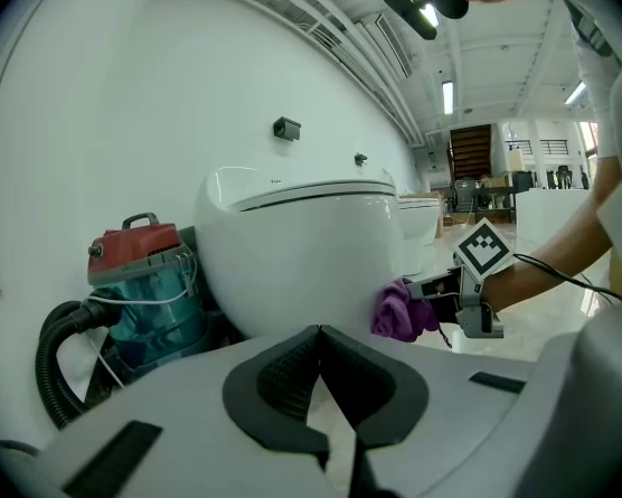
Does the gap between the lens and the crumpled purple wad at (398,311) exceed 0.2 meters? True or false? Answer: true
Does the gap between the lens and the surface at (360,271) exceed 0.21 meters? True or false? Answer: true
Does the gap between the lens and the surface at (445,177) exceed 8 meters? True or false? Answer: false
Does the gap between the lens and the surface at (181,214) exceed 0.35 meters? True or false? Answer: true
